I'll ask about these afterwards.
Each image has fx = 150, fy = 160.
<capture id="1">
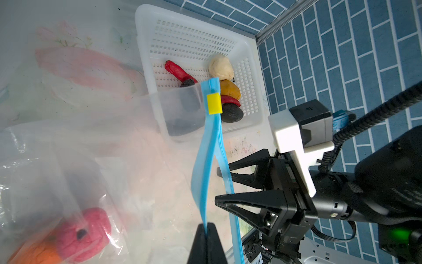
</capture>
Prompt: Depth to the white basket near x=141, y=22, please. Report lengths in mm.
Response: The depth is 285mm.

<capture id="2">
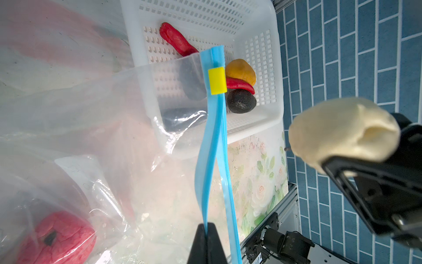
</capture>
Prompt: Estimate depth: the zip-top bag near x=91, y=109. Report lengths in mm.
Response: It's about 224mm away.

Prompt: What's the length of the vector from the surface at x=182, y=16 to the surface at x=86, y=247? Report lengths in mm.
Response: They're about 397mm apart.

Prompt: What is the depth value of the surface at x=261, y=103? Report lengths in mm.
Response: The camera is 397mm from the surface at x=261, y=103.

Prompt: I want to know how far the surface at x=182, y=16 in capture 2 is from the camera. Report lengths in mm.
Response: It's 284mm away.

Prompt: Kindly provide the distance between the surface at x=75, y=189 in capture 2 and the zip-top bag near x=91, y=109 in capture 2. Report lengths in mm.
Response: My estimate is 112mm.

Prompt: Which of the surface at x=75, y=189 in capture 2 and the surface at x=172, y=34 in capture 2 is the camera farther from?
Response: That's the surface at x=172, y=34 in capture 2.

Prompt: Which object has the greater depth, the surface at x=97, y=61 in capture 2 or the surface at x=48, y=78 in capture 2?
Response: Farther: the surface at x=97, y=61 in capture 2

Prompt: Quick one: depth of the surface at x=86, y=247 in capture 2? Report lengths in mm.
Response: Maybe 215mm.

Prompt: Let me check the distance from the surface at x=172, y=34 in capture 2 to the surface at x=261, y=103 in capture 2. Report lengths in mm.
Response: Close to 264mm.

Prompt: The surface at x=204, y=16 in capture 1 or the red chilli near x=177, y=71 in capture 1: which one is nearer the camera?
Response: Closer: the red chilli near x=177, y=71 in capture 1

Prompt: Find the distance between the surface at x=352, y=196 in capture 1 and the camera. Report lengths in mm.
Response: Estimated at 155mm.

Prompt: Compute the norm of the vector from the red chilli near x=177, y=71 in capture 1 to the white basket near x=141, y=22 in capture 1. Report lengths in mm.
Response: Close to 117mm.

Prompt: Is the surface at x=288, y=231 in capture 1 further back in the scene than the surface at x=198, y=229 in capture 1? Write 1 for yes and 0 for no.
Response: 1

